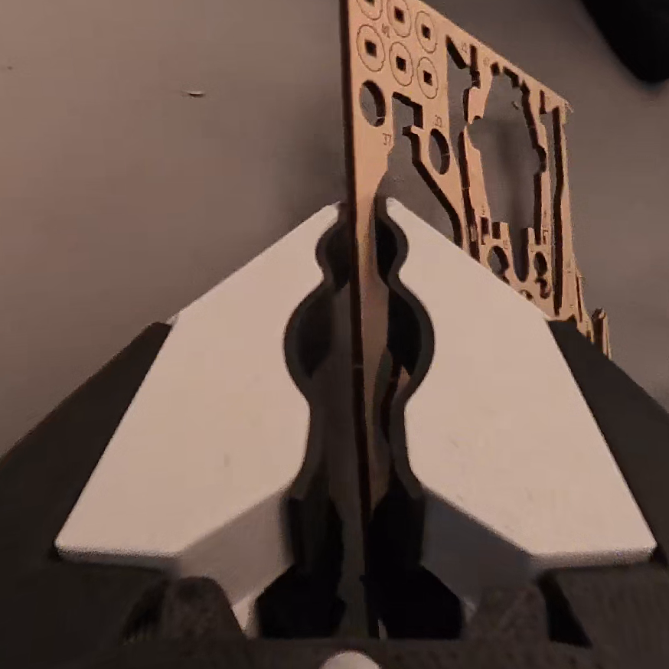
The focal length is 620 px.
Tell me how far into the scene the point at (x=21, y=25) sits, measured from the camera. 0.125 m
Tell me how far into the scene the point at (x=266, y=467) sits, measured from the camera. 0.076 m
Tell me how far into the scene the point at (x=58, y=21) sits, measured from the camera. 0.129 m
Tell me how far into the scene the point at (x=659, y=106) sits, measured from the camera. 0.306 m
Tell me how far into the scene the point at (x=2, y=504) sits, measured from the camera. 0.075 m
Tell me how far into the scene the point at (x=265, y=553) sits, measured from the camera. 0.074 m
